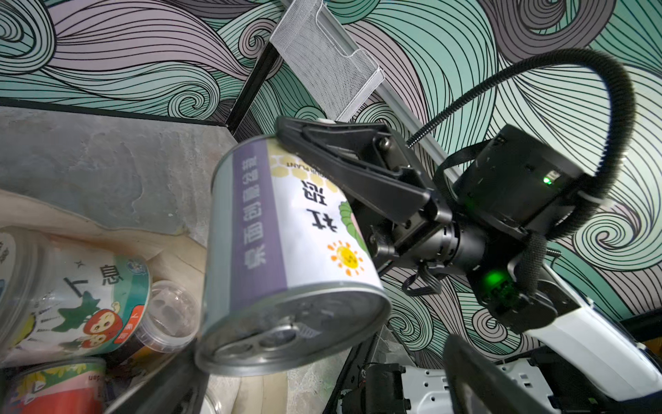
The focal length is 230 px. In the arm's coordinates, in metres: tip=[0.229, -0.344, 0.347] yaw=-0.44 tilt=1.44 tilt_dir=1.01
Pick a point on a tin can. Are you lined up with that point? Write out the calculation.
Tin can: pixel (274, 270)
Spot straight below the gripper: (301, 358)
Gap right in the image ~ -0.040 m
Gap up in the image ~ 0.000 m
Image right, in the arm's axes = (cos(yaw), sin(yaw)) = (cos(-0.44), sin(-0.44)) = (0.905, -0.426)
Image up, in the arm's axes = (-sin(yaw), cos(yaw)) = (0.426, 0.905)
Move = gap right * image right + gap up * image up = -0.040 * (0.905, -0.426) + 0.000 * (0.426, 0.905) = (-0.036, 0.017) m
Goal = tip + move = (0.229, -0.344) + (-0.036, 0.017) = (0.193, -0.327) m
Distance to move = sqrt((-0.036)**2 + 0.017**2) = 0.040 m
Lined up (within 0.02 m)? 0.040 >= 0.02, so no
